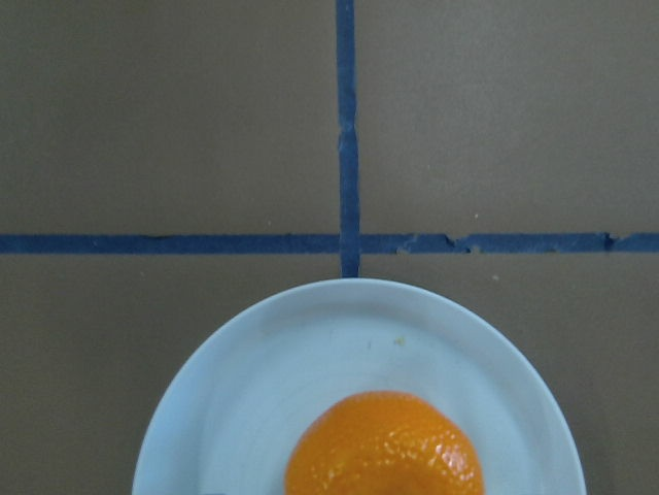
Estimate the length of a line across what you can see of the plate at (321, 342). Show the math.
Physical size ≈ 16.0 cm
Opposite edges: (170, 386), (546, 386)
Apparent size = 546 - 170 = 376 px
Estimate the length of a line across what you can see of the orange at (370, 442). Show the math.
Physical size ≈ 7.1 cm
Opposite edges: (299, 442), (470, 442)
Apparent size = 470 - 299 = 171 px
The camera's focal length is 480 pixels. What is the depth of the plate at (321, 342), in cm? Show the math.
Distance from the camera = focal length · physical size / apparent size = 480 · 16.0 / 376 = 20.4 cm
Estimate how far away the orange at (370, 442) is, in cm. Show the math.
Distance from the camera = focal length · physical size / apparent size = 480 · 7.1 / 171 = 19.9 cm
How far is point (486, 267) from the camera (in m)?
0.231
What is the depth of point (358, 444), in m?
0.180
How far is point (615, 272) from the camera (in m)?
0.230
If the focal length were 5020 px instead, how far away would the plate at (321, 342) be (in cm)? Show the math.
Distance from the camera = focal length · physical size / apparent size = 5020 · 16.0 / 376 = 213.6 cm
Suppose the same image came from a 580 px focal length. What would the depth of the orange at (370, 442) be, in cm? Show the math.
Distance from the camera = focal length · physical size / apparent size = 580 · 7.1 / 171 = 24.1 cm
